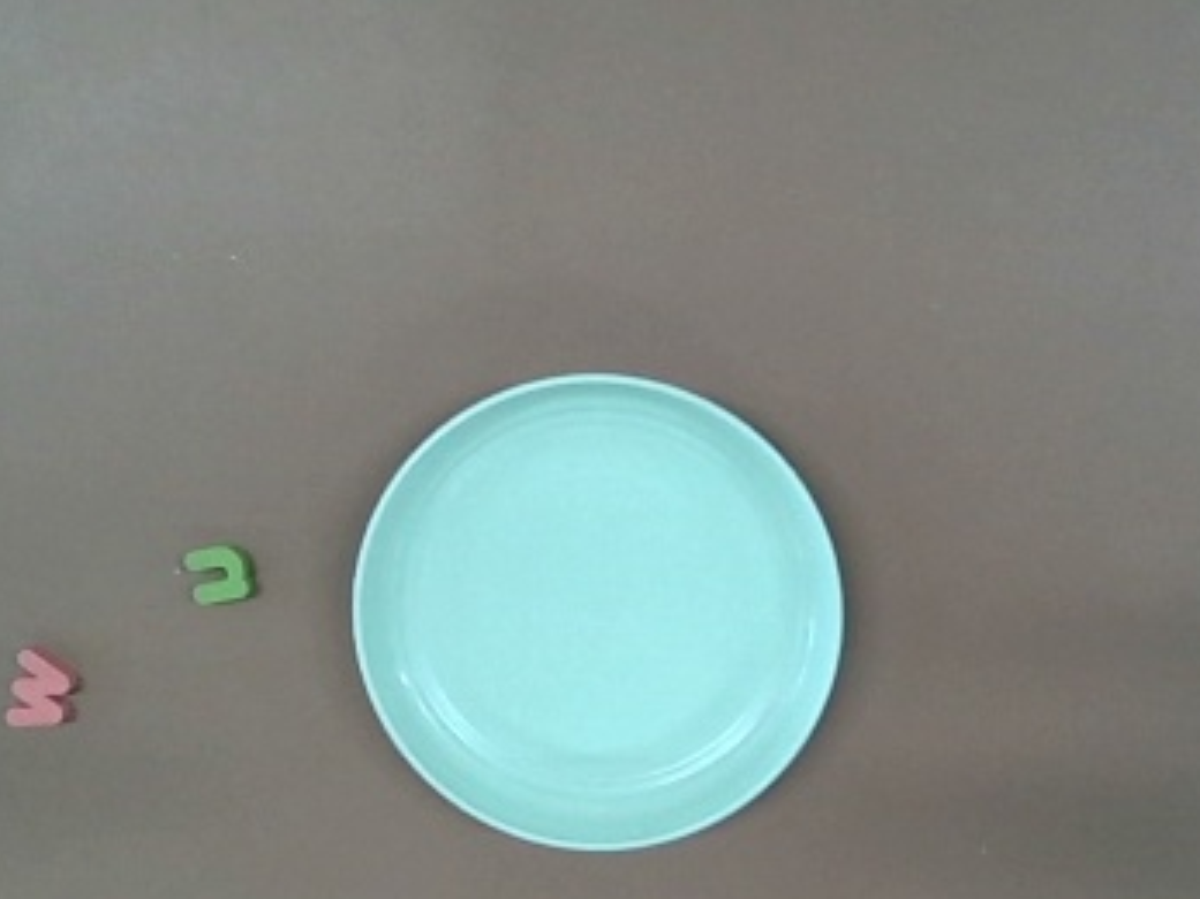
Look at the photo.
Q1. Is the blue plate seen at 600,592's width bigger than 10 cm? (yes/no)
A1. yes

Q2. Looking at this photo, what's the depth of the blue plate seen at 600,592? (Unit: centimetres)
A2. Maybe 56.0 cm.

